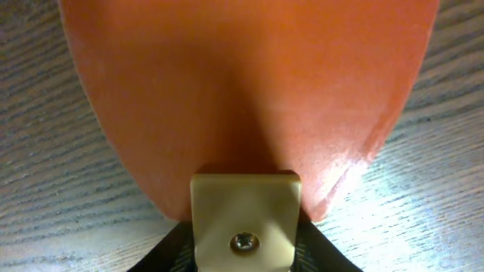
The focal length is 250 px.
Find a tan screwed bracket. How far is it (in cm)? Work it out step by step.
Pixel: (244, 204)
Opposite edges: (193, 223), (296, 223)
Apparent span = 296 - 193 = 103 px
Real span ≈ 3.2 cm
Depth = focal length · real span / apparent span = 250 · 3.2 / 103 = 7.8 cm
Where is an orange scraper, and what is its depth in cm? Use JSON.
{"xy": [254, 87], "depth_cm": 7.8}
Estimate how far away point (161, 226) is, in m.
0.10
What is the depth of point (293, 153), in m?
0.08
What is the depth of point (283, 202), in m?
0.07
